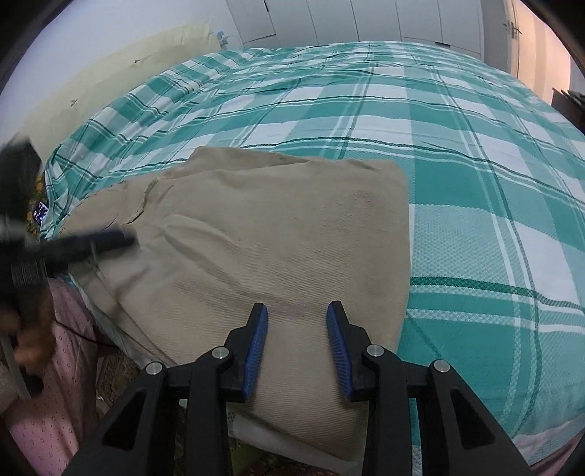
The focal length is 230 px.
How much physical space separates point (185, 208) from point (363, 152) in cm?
19.6

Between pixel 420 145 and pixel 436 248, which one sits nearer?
pixel 436 248

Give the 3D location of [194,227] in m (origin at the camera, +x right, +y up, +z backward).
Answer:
(-0.086, 0.020, -0.175)

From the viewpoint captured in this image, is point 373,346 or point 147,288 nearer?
point 373,346

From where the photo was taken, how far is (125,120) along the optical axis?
1.821 feet

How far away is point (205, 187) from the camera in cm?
21.1

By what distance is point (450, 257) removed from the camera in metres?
0.13

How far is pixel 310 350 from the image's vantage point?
4.11 inches

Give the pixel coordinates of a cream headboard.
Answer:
(109, 80)

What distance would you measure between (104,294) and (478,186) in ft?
1.23

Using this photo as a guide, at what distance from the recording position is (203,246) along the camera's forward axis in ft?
0.52

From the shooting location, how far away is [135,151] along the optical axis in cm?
50.2

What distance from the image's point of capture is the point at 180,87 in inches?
26.65

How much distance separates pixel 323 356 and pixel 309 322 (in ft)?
0.07

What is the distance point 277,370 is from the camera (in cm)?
10.0

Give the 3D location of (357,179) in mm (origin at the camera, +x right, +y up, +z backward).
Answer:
(47, 55, -162)

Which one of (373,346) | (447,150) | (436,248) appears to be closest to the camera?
(373,346)

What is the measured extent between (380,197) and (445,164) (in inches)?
4.59
